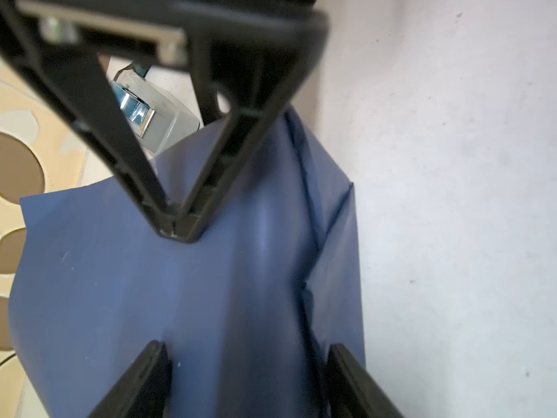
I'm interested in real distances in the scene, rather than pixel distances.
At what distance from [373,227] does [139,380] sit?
11.8cm

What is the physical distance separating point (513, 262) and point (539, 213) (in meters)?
0.019

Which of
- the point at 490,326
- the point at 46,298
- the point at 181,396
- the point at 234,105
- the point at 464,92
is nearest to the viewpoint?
the point at 234,105

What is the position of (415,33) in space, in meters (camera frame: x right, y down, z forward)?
(0.074, -0.090, 0.156)

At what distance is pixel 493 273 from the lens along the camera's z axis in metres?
0.114

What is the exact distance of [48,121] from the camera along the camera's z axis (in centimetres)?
42.0

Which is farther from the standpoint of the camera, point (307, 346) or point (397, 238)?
point (397, 238)

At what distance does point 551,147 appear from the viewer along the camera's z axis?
0.374 ft

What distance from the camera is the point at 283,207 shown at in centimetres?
10.1

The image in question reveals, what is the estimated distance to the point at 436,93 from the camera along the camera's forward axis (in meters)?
0.142

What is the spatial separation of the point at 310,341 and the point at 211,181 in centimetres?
6.1

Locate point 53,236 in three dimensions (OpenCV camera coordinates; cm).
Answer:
(-16.6, 1.9, 17.9)

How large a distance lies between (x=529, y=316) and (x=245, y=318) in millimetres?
101

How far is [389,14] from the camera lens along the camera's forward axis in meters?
0.168

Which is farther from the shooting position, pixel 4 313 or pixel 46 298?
pixel 4 313

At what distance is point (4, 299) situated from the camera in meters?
0.366

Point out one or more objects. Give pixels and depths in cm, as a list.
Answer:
- paper (115, 280): 12.8 cm

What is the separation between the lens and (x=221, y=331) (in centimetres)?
8.8
